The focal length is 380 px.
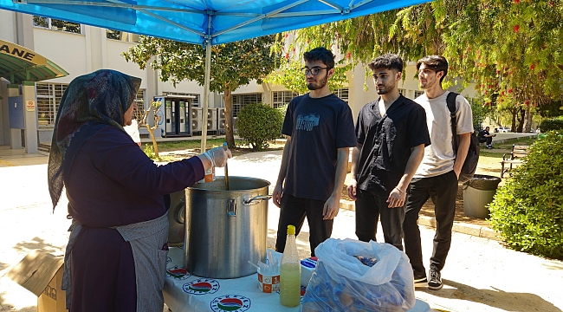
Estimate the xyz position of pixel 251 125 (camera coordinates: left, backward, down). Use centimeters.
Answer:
(117, -1494, -121)

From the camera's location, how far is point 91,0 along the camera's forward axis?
277cm

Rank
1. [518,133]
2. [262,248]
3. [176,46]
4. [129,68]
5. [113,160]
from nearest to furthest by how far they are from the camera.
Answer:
[113,160] < [262,248] < [176,46] < [129,68] < [518,133]

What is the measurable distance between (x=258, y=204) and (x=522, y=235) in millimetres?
3875

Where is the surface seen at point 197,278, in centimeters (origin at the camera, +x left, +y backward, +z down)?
(41, -187, 60)

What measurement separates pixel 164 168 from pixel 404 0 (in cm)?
198

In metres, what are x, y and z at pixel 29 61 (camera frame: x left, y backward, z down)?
(7.69, -11.64, -2.90)

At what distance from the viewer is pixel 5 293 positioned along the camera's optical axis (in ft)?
11.1

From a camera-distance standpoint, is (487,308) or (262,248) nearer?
(262,248)

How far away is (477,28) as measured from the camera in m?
4.61

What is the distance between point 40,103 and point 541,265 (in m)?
19.2

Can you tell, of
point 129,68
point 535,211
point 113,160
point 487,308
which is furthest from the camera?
point 129,68

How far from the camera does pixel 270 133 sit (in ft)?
49.9

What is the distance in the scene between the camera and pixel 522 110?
87.2 ft

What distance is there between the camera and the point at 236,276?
1857 mm

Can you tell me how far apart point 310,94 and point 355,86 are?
1421 centimetres

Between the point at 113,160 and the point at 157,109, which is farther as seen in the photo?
the point at 157,109

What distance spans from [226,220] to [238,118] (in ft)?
44.4

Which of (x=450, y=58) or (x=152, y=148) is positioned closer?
(x=450, y=58)

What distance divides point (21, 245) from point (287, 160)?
3728 millimetres

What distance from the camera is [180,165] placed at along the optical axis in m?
1.61

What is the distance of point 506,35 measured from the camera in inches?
188

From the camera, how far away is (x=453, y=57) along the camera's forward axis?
486cm
